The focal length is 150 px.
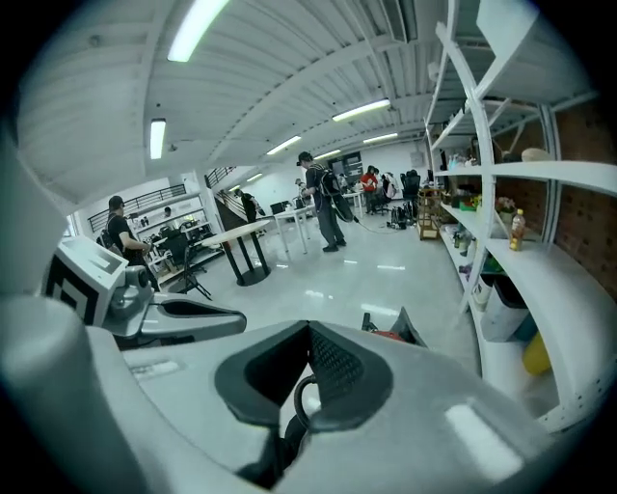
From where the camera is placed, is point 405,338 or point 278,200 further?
point 278,200

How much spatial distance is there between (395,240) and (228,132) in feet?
13.171

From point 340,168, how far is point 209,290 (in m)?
5.778

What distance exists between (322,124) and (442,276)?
4306 millimetres

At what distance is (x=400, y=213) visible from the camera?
8.970 ft

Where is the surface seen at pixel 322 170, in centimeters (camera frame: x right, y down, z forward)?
(17.8, -116.1, 200.9)

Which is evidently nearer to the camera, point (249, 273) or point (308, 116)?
point (249, 273)

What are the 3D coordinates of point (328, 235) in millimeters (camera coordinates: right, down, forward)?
(288, -201, 2338)

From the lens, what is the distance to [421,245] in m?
1.838

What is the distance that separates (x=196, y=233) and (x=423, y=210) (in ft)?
16.281

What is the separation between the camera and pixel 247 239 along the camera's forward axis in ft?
14.897

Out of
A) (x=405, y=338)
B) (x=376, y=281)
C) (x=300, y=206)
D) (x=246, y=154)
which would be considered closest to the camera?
(x=405, y=338)

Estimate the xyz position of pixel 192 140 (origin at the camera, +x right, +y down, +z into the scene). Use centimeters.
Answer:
(-245.2, -224.3, 210.3)

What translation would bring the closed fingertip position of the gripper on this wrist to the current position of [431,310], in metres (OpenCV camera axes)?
(0.946, 0.428, 0.782)

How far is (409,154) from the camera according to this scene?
446.0cm

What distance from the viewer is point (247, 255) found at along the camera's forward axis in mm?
2212

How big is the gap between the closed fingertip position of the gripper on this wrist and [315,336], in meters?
0.019

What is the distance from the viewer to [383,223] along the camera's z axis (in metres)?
3.205

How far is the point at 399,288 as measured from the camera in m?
1.230

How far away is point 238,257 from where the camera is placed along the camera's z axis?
3153mm

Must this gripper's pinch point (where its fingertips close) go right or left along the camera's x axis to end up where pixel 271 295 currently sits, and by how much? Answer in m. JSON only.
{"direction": "left", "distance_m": 0.438}

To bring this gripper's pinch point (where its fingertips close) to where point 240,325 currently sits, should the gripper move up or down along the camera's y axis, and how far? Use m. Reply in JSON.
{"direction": "down", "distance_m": 0.028}

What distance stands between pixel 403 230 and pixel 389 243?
0.706 meters

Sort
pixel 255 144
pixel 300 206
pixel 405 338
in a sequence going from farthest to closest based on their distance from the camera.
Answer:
pixel 255 144
pixel 300 206
pixel 405 338

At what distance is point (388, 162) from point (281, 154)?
4120mm

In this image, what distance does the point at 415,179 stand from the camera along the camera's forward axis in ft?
11.777

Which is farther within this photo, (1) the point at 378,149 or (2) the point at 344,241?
(1) the point at 378,149
